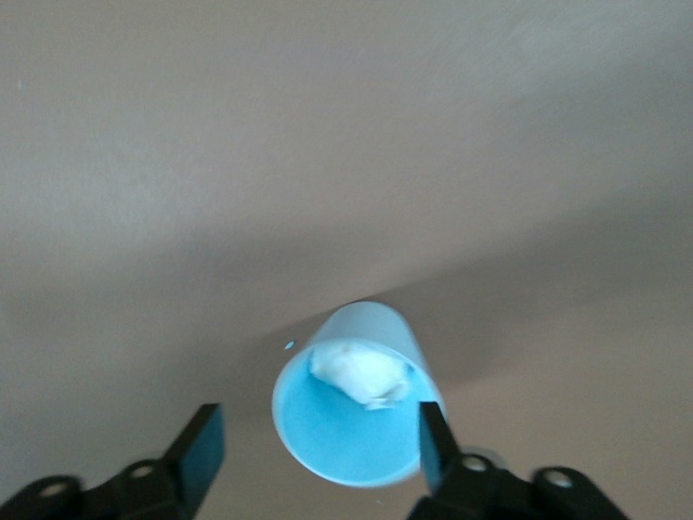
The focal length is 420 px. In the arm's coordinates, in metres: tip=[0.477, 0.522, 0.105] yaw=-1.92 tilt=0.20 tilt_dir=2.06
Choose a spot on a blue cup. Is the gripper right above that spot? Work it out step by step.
Blue cup: pixel (357, 446)
Spot straight below the gripper: (352, 312)
Offset right in the image ≈ 0.010 m
Offset up in the image ≈ -0.050 m
Image right, in the arm's axes = (cos(yaw), sin(yaw)) = (cos(-1.92), sin(-1.92)) = (-0.342, -0.940)
Image up, in the arm's axes = (-sin(yaw), cos(yaw)) = (0.940, -0.342)
Move = offset right × image right + offset up × image up = 0.010 × (-0.342, -0.940) + (-0.050) × (0.940, -0.342) = (-0.050, 0.008) m
Target = tip + move = (0.477, 0.522) + (-0.050, 0.008) = (0.427, 0.530) m
Distance to move = √((-0.050)² + 0.008²) = 0.051 m
Lined up (within 0.02 m)? 0.051 ≥ 0.02, so no
